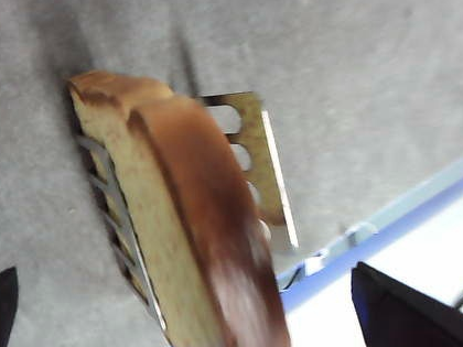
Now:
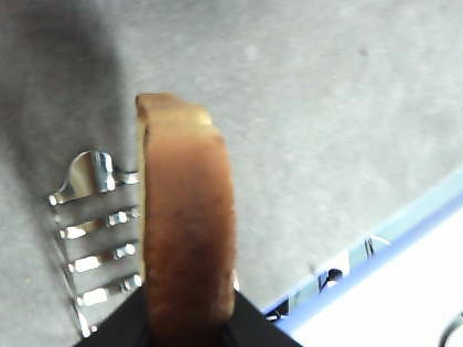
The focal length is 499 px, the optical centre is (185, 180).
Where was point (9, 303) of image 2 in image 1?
[52, 233]
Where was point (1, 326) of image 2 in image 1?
[42, 257]
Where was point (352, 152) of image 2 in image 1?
[388, 115]
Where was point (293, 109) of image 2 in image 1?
[339, 63]
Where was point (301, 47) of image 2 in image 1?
out of view
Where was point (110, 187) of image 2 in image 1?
hidden
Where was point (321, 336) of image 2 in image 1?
[343, 298]
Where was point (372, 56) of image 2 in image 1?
[415, 18]
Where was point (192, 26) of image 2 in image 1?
out of view
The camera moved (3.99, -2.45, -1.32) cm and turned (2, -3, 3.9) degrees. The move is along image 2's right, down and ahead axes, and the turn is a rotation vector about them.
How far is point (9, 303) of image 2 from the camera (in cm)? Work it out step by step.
Same point in image 1: (52, 233)
Lens distortion: small
Without the rotation = (52, 233) rotated by (-2, 3, -3.9) degrees = (84, 258)
Parallax in x = 84 - 9 = 75 px
Pixels from centre = 84 - 185 = -101 px
Depth = (focal length * move right - pixels from centre * move ahead) / parallax = (499 * 3.99 - (-101) * (-1.32)) / 75 = (1991.01 - 133.32) / 75 = 1857.69 / 75 = 24.8 cm
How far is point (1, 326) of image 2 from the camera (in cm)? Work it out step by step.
Same point in image 1: (42, 257)
Lens distortion: small
Without the rotation = (42, 257) rotated by (-2, 3, -3.9) degrees = (75, 282)
Parallax in x = 75 - 1 = 74 px
Pixels from centre = 75 - 185 = -110 px
Depth = (focal length * move right - pixels from centre * move ahead) / parallax = (499 * 3.99 - (-110) * (-1.32)) / 74 = (1991.01 - 145.2) / 74 = 1845.81 / 74 = 24.9 cm
